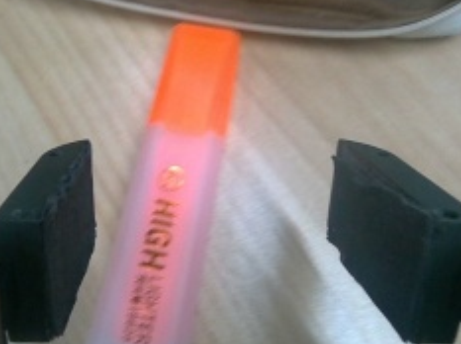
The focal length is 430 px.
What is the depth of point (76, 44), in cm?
15.5
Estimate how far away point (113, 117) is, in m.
0.142
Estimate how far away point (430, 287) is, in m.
0.069
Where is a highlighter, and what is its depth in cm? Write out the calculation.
Pixel: (179, 214)
Edges: (127, 199), (209, 222)
Span in pixels = √((209 − 127)² + (222 − 199)²) = 85 px
True span ≈ 2.3 cm
Depth = focal length × true span / span in pixels = 430 × 2.3 / 85 = 11.6 cm
